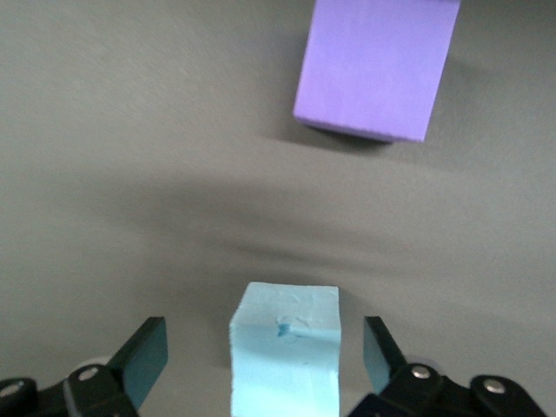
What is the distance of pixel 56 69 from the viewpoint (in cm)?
22.5

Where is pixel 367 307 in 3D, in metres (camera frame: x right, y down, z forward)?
(0.060, 0.068, 0.232)

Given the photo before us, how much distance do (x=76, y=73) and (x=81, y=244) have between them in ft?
0.392

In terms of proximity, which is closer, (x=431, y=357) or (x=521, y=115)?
(x=521, y=115)

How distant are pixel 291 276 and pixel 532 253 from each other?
0.157 metres

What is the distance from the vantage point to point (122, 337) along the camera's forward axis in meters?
0.254

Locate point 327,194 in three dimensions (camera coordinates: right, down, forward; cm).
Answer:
(3.1, -1.0, 22.1)

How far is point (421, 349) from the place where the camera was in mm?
233

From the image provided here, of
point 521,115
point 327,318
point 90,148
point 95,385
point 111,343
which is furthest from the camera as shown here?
point 111,343

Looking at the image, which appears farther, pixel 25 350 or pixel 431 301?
pixel 25 350

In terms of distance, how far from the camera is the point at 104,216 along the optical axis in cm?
23.9

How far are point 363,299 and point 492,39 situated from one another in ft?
0.589

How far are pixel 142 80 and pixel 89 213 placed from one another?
0.332ft

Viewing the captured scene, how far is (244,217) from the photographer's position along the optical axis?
9.02 inches

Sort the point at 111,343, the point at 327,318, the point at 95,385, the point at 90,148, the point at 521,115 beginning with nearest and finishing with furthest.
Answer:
the point at 95,385
the point at 327,318
the point at 521,115
the point at 90,148
the point at 111,343

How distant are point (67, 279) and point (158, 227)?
8.6 cm

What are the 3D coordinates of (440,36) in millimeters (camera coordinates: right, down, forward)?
(72, -78, 150)

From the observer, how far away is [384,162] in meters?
0.215

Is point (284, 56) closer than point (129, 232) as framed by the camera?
Yes

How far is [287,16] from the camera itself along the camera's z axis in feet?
0.675

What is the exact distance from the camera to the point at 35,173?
0.783ft

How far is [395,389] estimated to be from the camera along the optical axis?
0.096m

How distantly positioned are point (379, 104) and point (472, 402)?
12.1cm
